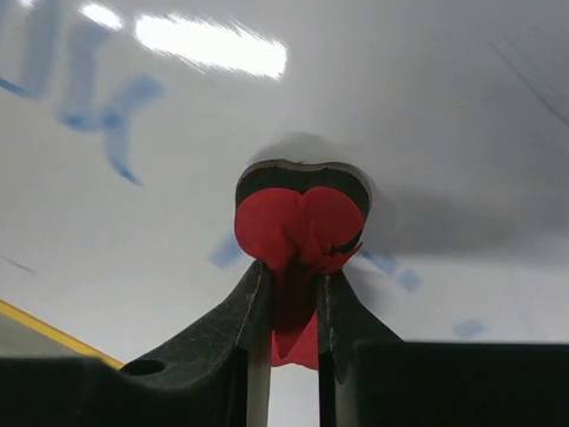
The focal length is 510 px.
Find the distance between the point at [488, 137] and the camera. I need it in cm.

12.9 cm

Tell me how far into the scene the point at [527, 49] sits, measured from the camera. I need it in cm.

11.4 cm

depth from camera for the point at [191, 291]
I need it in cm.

18.3 cm

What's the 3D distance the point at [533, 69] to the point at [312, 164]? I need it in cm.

6.1 cm

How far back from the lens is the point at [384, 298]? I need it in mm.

170 mm

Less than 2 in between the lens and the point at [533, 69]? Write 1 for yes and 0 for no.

0

